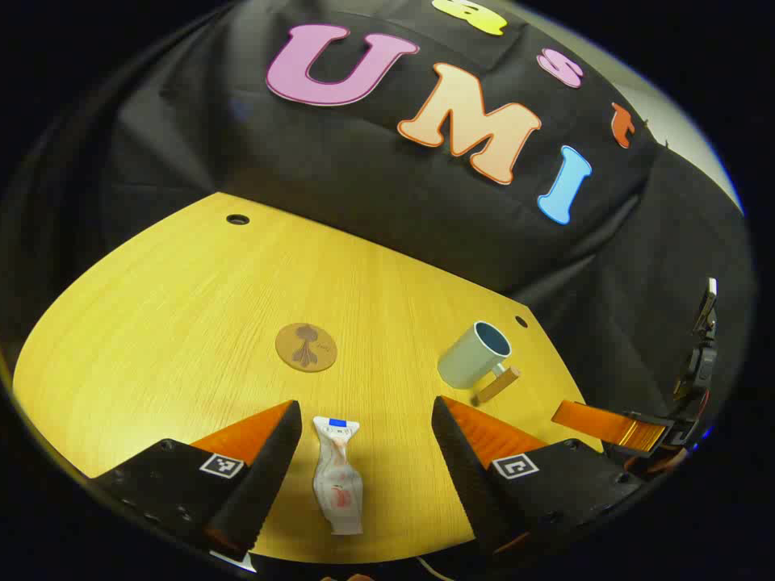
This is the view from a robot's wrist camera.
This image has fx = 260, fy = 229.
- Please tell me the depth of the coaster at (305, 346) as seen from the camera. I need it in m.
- 0.314 m
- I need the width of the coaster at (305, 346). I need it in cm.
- 8.0 cm
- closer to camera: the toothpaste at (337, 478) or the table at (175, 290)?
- the toothpaste
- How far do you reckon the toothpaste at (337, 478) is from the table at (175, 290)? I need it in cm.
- 32.3 cm
